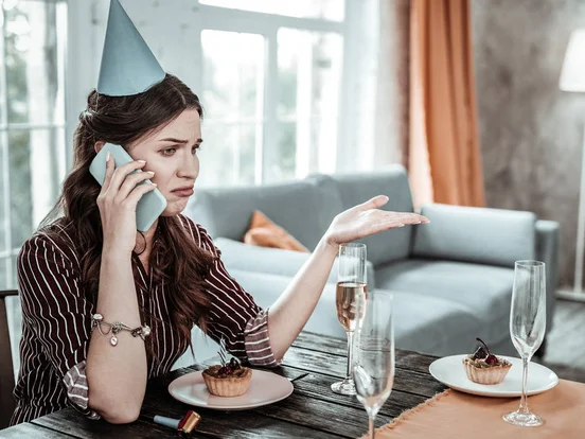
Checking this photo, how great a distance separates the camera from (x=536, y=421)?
4.34 ft

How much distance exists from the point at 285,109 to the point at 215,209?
1.31m

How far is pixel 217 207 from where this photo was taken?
3144 mm

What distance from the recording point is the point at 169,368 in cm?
170

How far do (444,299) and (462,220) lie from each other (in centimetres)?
91

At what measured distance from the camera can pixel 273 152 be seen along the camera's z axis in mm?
4218

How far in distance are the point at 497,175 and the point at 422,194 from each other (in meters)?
1.14

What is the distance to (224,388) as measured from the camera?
4.56ft

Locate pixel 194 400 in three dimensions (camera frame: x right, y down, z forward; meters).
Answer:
(-0.16, 0.30, 1.36)

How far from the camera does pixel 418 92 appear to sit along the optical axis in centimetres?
472

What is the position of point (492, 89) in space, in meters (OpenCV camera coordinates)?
(1.36, -0.88, 5.62)

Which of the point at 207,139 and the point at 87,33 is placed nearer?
the point at 87,33

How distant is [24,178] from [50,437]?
1.85 meters

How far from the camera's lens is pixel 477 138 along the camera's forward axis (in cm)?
518

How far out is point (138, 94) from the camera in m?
1.58

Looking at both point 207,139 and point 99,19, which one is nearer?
point 99,19

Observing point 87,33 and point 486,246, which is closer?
point 87,33

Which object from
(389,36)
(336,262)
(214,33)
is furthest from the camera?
(389,36)

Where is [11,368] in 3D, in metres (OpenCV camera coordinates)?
(-0.61, 0.32, 1.78)

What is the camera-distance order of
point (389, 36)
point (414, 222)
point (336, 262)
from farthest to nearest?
point (389, 36)
point (336, 262)
point (414, 222)

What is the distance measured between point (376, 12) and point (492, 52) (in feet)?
4.17

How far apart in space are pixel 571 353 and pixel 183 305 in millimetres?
3015

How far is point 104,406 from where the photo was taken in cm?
130
